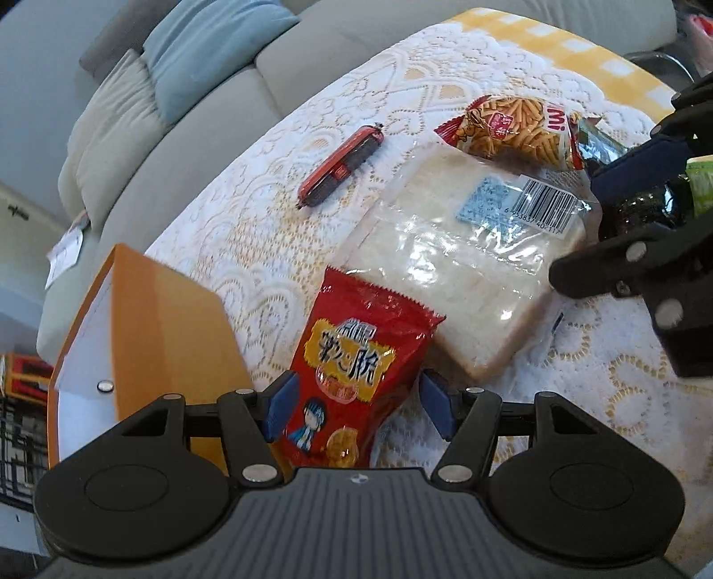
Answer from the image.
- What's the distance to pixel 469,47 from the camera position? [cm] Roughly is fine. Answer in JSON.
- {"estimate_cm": 27}
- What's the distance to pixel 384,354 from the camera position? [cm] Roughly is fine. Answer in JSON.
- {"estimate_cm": 16}
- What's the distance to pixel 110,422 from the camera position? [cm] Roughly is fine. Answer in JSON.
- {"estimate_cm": 28}
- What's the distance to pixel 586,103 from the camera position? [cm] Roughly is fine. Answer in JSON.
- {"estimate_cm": 18}
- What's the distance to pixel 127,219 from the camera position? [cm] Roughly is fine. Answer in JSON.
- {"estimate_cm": 62}
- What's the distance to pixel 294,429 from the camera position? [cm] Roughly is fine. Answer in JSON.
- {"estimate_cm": 18}
